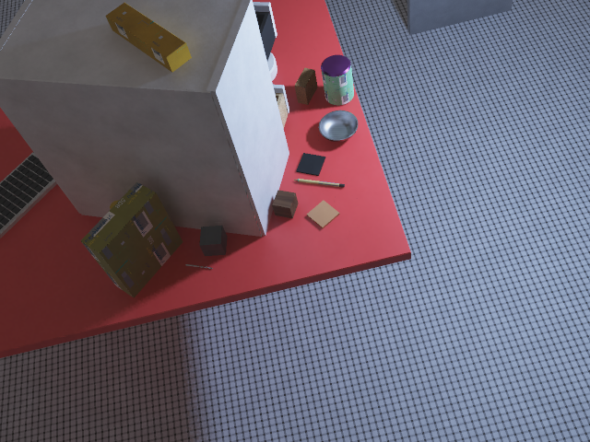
Question: Camera distance of the tile at (x=323, y=214) (centimetres)?
Answer: The camera sees the tile at (x=323, y=214) at a depth of 152 centimetres.

Question: From where the camera is, is the can at (x=337, y=79) the more distant one compared to the spot at pixel (x=538, y=331)?
Answer: Nope

Question: dist the spot at pixel (x=450, y=319) to the box at (x=306, y=86) (centimetres)?
Answer: The distance separating the spot at pixel (x=450, y=319) and the box at (x=306, y=86) is roughly 92 centimetres.

Question: What's the distance to the spot at pixel (x=55, y=58) from the camera position (centimetres)?
Answer: From the look of it, the spot at pixel (x=55, y=58) is 124 centimetres from the camera.

Question: Depth reading at the box at (x=306, y=86) (centimetres)?
Answer: Along the camera's viewing axis, the box at (x=306, y=86) is 167 centimetres out.

Question: Is the spot at pixel (x=149, y=241) or the spot at pixel (x=450, y=319) the nearer one?
Answer: Between the spot at pixel (x=149, y=241) and the spot at pixel (x=450, y=319), the lens is nearest to the spot at pixel (x=149, y=241).

Question: Need depth of the spot at pixel (x=45, y=85) from the camera. I need it in centimetres.
Answer: From the look of it, the spot at pixel (x=45, y=85) is 122 centimetres from the camera.

